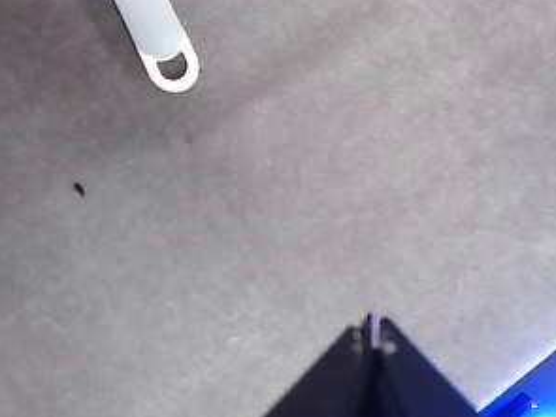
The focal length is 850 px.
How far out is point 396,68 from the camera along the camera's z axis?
0.34 m

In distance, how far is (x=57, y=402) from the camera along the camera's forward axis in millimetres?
309

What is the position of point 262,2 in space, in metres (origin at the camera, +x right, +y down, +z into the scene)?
(-0.006, -0.082, 0.341)

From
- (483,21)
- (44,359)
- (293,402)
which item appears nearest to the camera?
(293,402)

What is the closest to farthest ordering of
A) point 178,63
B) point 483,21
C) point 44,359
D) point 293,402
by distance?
1. point 293,402
2. point 44,359
3. point 178,63
4. point 483,21

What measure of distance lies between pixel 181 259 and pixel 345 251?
2.43 inches

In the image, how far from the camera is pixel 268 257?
1.068ft

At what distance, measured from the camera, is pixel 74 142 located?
0.32m

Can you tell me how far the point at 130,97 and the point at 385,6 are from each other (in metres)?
0.11

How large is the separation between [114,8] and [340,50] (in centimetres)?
8.8

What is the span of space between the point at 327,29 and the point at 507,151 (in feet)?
0.29

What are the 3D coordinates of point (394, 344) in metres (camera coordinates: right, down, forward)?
(0.016, 0.019, 0.119)

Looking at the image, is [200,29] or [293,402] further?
[200,29]

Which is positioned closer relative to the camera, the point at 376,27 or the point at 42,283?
the point at 42,283

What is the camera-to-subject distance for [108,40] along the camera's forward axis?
0.33m

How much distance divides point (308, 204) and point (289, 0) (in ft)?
0.27

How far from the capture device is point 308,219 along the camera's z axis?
12.98 inches

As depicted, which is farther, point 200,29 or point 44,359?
point 200,29

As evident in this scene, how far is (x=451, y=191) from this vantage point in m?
0.34

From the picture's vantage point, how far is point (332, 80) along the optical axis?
13.38 inches

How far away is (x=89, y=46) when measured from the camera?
33.0cm

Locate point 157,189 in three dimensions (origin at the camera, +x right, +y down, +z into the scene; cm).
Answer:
(-4.4, -0.7, 32.4)

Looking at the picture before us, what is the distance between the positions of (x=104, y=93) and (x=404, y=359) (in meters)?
0.24
